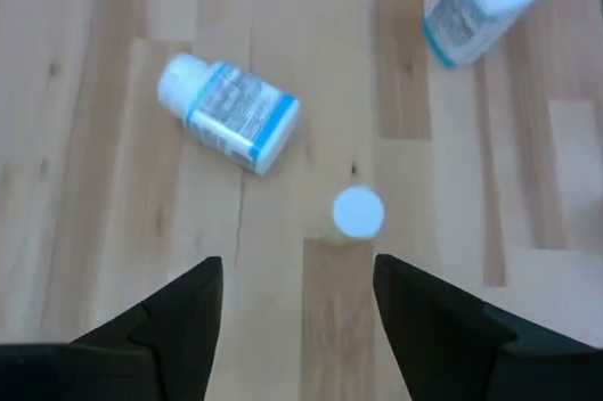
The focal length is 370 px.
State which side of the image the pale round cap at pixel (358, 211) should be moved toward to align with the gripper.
left
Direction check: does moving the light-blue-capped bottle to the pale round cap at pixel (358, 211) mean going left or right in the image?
left
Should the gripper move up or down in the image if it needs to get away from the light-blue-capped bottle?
down
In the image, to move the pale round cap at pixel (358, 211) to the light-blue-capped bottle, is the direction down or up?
up
